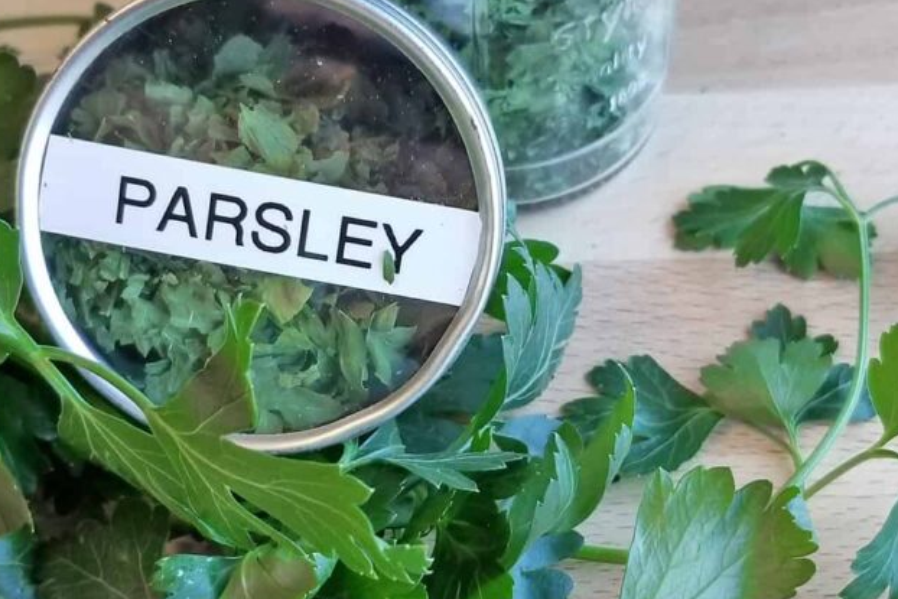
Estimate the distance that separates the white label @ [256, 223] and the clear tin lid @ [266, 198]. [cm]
0.4 centimeters.
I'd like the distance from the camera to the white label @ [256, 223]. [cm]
26.5 centimeters.
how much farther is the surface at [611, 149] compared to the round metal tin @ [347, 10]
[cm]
5.3 centimeters.
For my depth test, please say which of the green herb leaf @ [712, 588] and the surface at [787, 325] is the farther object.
The surface at [787, 325].
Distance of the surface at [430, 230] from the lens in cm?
26.5 centimeters.
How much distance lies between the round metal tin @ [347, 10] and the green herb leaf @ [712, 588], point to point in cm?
8.8 centimeters.
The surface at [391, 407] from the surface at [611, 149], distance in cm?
7.3 centimeters.
